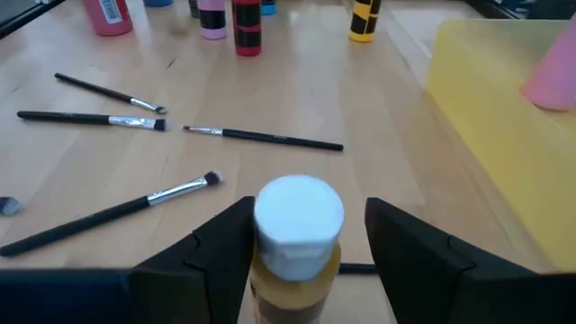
To carry something from the white cap seen at (299, 208) over to the pink bottle seen at (109, 14), which direction in the camera image does the arm travel, left or right?
A. left B. right
Answer: A
Suppose someone rolled the pink bottle seen at (109, 14) directly at the white cap seen at (299, 208). Would it head toward the left or right of the photo?
A. left B. right
Answer: B
